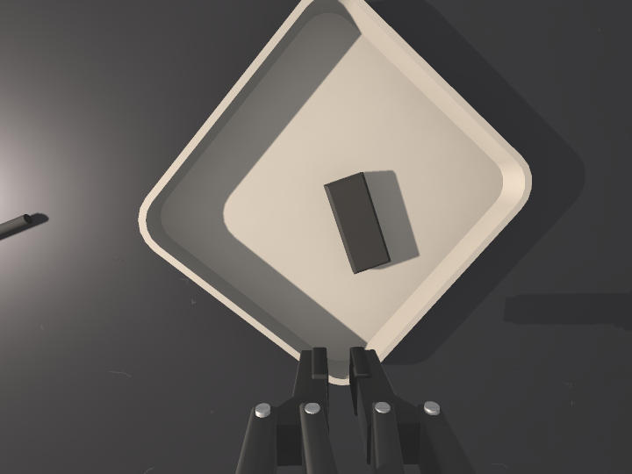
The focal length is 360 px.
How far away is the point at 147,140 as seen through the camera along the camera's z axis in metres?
0.195

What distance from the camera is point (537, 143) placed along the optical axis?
20.7 cm

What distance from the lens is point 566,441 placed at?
0.793 ft

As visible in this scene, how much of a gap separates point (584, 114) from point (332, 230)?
157 millimetres

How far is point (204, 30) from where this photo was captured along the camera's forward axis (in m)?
0.188

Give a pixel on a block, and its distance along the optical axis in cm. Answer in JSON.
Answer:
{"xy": [357, 222], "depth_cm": 19.5}

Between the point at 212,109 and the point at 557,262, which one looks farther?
the point at 557,262

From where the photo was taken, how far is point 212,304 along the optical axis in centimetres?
21.3

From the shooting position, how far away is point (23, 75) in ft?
0.613

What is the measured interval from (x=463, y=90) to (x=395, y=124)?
0.043m

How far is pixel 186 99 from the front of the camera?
0.634 ft

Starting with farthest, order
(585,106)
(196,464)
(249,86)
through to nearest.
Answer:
(196,464) > (585,106) > (249,86)

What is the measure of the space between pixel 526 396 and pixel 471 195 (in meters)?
0.137

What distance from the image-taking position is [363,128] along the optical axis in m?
0.198

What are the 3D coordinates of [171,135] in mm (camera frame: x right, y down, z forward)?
(-78, -54, 196)

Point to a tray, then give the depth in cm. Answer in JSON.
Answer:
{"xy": [314, 136], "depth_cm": 19.7}

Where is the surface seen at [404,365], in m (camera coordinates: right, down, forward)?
(0.055, 0.080, 0.226)

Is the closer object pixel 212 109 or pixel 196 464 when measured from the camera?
pixel 212 109

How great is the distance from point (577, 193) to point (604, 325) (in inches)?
3.42
